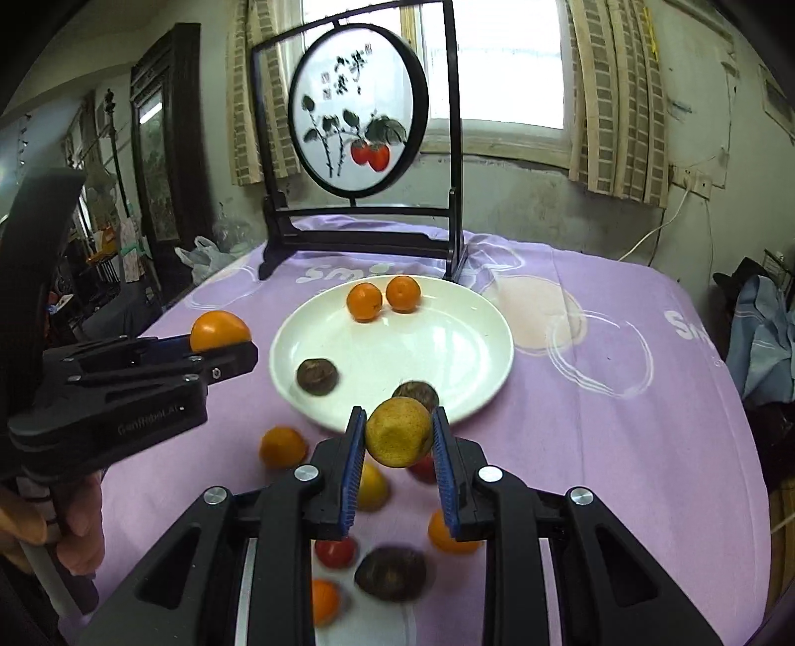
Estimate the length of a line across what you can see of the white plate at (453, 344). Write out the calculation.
Actual size: about 25.0 cm
Edge pixels: (270, 361), (513, 342)
Apparent size = sqrt((513 - 270)^2 + (361 - 342)^2) = 244 px
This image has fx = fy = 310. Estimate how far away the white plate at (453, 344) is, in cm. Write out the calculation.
Distance from the camera = focal length * actual size / apparent size = 310 * 25.0 / 244 = 31.8 cm
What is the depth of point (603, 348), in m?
0.306
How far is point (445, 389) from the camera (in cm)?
29.0
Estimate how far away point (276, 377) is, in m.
0.272
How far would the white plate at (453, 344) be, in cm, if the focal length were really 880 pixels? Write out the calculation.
Distance from the camera = focal length * actual size / apparent size = 880 * 25.0 / 244 = 90.2 cm
